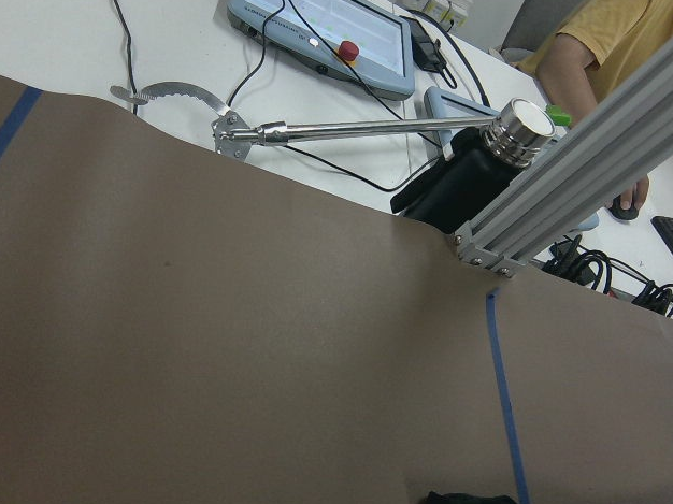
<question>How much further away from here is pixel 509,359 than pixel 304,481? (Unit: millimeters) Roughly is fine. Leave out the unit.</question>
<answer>135</answer>
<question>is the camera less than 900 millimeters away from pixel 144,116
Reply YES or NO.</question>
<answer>YES.</answer>
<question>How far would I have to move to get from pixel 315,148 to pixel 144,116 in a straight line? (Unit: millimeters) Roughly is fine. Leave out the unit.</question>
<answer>204</answer>
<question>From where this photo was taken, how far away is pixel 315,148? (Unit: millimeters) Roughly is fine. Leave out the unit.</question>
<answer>635</answer>
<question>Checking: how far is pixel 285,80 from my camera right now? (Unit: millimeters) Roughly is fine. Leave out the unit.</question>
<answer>688</answer>
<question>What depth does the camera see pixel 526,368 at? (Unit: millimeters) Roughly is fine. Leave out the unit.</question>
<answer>432</answer>
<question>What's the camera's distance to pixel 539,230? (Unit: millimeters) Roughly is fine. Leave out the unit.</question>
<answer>429</answer>
